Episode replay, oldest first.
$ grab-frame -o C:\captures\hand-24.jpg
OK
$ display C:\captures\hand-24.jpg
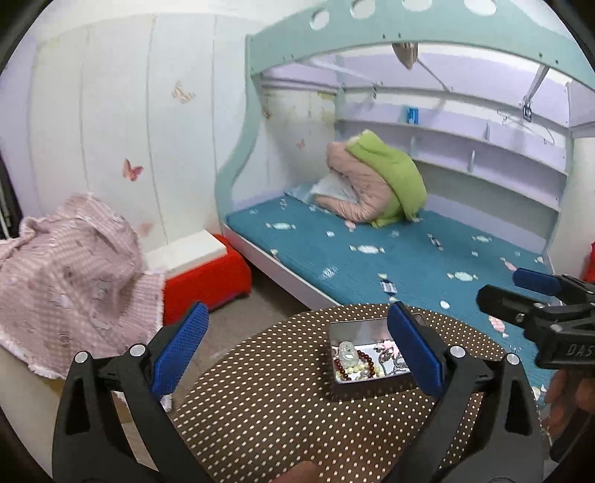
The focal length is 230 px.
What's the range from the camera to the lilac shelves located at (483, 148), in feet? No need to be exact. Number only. 3
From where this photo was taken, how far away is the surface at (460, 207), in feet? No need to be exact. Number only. 4
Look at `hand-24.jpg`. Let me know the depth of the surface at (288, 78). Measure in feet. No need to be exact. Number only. 4
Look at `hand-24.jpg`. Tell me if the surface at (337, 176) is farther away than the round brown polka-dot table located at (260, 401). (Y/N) Y
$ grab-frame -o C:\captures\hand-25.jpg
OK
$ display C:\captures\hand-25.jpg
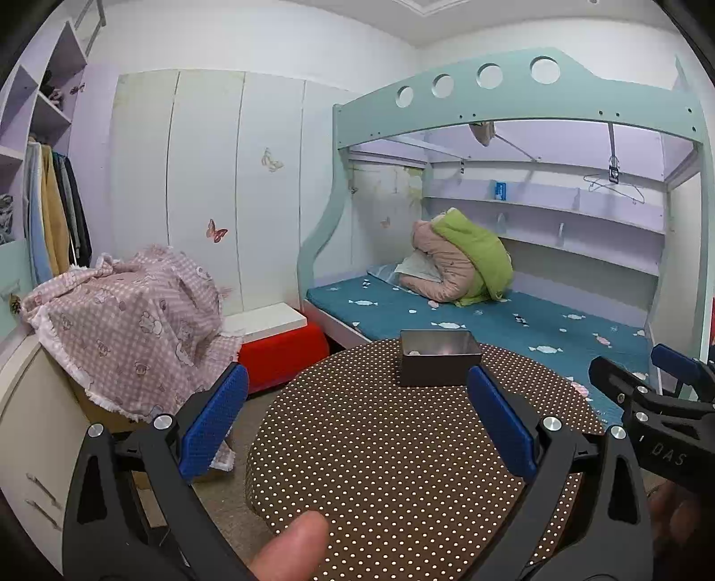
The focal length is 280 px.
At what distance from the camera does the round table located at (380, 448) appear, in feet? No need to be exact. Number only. 1
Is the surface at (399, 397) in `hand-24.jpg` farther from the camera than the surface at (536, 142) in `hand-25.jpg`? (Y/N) N
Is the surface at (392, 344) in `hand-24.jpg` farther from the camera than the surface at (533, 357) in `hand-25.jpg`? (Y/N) N
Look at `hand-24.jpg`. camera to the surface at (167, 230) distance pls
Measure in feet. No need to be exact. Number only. 4
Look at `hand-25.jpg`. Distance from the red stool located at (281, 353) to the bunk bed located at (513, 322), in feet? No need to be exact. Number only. 4
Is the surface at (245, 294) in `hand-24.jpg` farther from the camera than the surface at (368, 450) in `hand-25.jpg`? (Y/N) Y
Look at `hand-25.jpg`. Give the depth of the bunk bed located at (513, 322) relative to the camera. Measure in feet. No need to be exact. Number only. 4
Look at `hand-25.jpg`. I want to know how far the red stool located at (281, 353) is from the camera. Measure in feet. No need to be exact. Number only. 4
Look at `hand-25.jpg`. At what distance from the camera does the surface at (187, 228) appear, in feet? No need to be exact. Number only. 4
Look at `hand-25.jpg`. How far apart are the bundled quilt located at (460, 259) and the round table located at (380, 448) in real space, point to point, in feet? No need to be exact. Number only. 4
